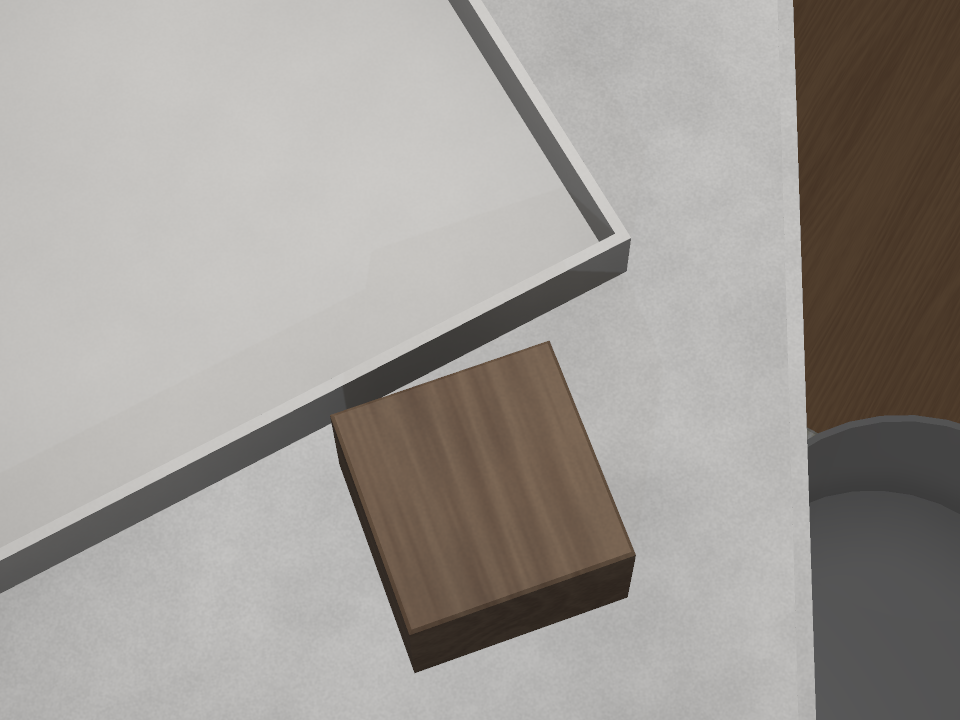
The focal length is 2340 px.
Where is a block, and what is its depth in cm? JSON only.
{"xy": [483, 505], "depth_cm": 51.2}
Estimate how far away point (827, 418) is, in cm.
178.5
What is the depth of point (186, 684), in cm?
53.4
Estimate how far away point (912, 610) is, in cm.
109.8
